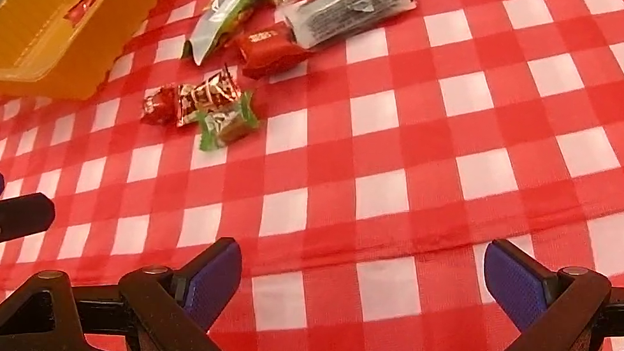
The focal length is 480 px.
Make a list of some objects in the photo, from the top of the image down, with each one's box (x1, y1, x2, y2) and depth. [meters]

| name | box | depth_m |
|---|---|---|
| red wrapped candy | [235, 24, 310, 80] | 0.297 |
| red wrapped candy | [184, 66, 242, 112] | 0.309 |
| red wrapped candy | [141, 86, 178, 125] | 0.310 |
| green candy wrapper | [196, 92, 259, 151] | 0.287 |

